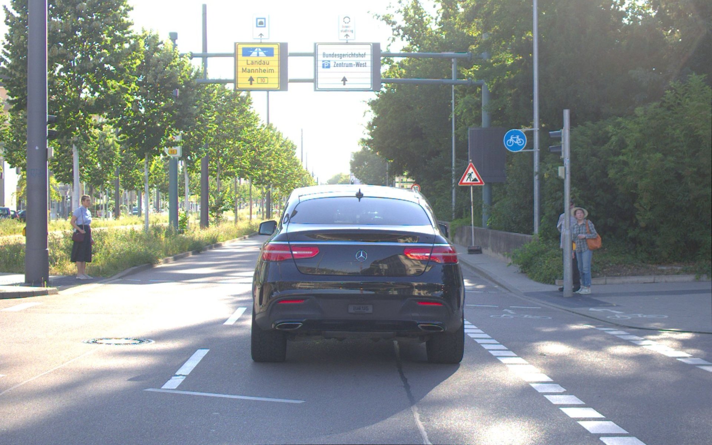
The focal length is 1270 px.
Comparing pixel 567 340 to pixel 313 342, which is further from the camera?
pixel 567 340

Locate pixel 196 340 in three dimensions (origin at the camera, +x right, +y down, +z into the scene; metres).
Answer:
(-1.77, 1.37, 14.35)

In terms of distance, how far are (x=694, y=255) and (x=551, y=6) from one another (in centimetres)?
1566

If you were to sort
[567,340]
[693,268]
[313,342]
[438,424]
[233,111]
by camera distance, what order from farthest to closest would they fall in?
[233,111] > [693,268] > [567,340] > [313,342] > [438,424]

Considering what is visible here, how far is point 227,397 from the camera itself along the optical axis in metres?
9.98

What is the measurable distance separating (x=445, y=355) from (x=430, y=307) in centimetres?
87

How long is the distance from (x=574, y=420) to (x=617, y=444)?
106 cm

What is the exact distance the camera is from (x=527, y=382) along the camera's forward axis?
11007 mm

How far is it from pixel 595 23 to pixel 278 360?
2639 centimetres

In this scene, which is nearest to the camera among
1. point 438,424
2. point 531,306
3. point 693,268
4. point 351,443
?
point 351,443

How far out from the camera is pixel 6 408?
925cm

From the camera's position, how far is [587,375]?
11.7 metres

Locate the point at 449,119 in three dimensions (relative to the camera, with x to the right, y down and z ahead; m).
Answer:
(4.79, -4.87, 63.56)

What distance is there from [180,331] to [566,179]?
1565 cm

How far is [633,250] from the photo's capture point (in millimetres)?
28082

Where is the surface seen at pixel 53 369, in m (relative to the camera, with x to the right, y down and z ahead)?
(-2.69, 1.35, 11.40)

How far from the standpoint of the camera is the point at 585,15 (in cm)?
3501

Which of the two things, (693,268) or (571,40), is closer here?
(693,268)

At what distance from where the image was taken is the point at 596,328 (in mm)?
17267

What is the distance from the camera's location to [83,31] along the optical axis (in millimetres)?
28318

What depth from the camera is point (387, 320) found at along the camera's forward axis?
1067cm

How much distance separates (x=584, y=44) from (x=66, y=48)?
46.7 ft

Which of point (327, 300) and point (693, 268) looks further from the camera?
point (693, 268)
